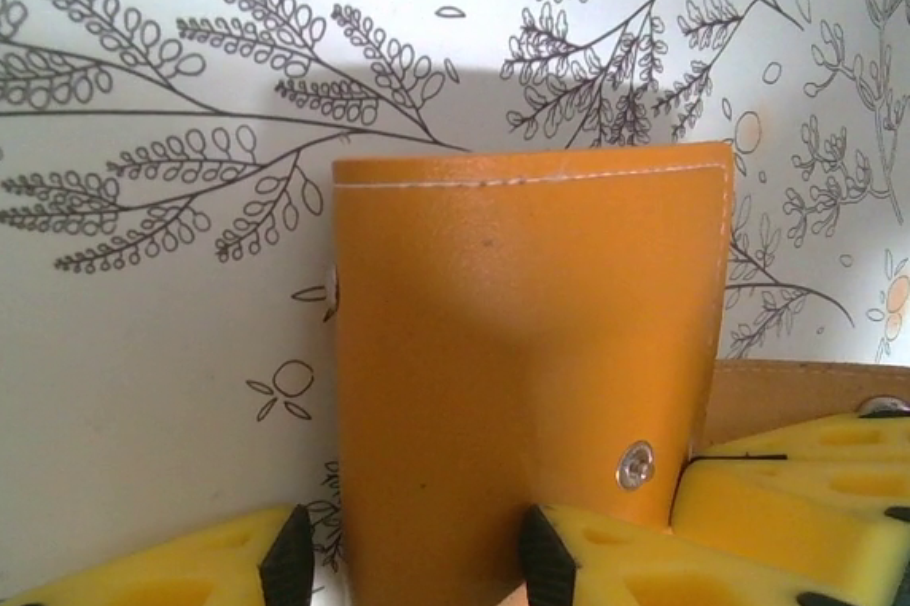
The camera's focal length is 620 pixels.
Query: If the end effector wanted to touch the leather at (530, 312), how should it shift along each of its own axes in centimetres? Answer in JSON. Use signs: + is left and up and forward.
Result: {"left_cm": -1.5, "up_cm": 3.4, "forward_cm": 0.7}
